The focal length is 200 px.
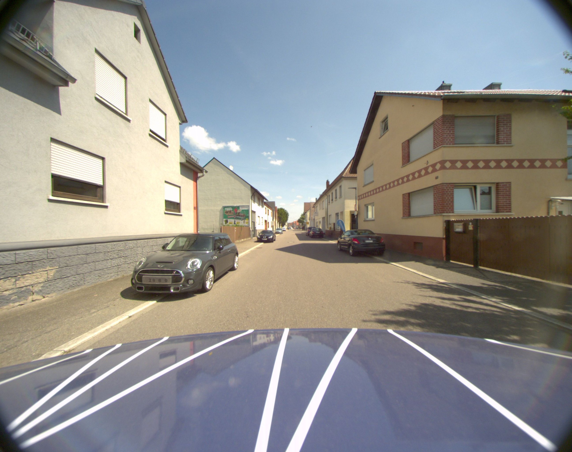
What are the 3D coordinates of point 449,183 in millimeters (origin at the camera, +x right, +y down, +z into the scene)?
(6601, -1804, 8173)

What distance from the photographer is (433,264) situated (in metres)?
8.39

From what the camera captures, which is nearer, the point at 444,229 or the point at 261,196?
the point at 444,229

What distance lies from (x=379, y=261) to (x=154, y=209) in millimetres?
9992

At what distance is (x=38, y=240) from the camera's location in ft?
13.8

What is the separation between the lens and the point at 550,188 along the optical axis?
8.23 m

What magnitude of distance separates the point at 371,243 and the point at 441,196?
3.46 m

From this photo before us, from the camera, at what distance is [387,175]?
41.3 feet

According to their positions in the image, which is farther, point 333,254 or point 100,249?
point 333,254

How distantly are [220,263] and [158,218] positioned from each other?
4.21 metres

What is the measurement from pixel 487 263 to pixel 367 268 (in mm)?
3638

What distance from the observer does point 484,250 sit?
258 inches

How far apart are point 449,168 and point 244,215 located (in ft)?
74.9

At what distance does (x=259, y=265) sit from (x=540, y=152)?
12.6 metres

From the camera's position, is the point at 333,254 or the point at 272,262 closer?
the point at 272,262

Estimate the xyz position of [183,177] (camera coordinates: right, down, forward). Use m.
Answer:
(-5.14, -2.48, 9.94)

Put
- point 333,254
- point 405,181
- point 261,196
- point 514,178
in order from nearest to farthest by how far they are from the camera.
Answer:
point 514,178 < point 405,181 < point 333,254 < point 261,196

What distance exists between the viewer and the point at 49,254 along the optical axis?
14.2 feet

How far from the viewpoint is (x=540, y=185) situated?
27.0 feet

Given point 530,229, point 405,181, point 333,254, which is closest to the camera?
point 530,229

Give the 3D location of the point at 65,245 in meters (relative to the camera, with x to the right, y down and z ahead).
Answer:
(-5.20, 0.41, 4.72)

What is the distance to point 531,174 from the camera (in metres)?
8.22

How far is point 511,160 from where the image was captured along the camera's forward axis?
26.8 feet
